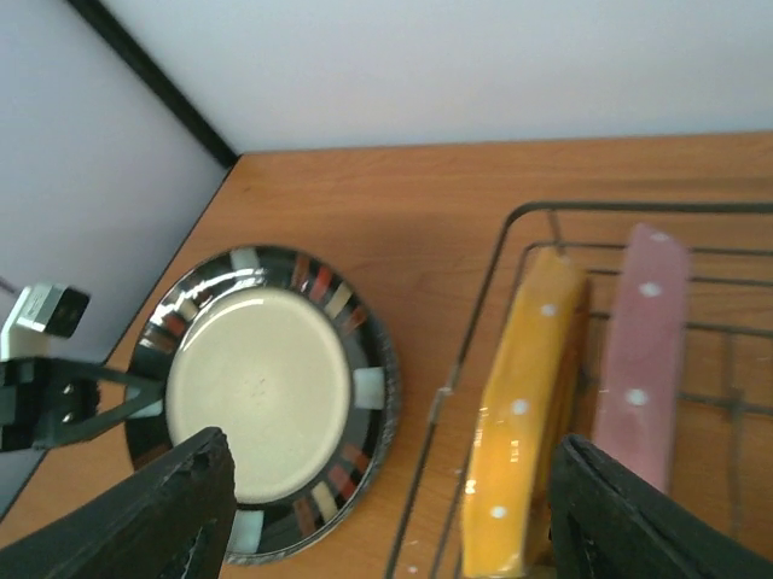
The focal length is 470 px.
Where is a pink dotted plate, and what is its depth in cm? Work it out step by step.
Pixel: (634, 350)
Opposite edges: (603, 353), (682, 361)
Apparent size = √((682 − 603)² + (361 − 353)²) = 79 px
Actual size ≈ 3.1 cm
Distance from the camera = focal length × actual size / apparent size = 470 × 3.1 / 79 = 18.4 cm
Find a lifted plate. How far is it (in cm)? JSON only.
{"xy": [260, 391], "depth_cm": 36.7}
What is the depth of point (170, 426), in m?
0.379
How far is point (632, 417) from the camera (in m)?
0.182
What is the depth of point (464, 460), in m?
0.380
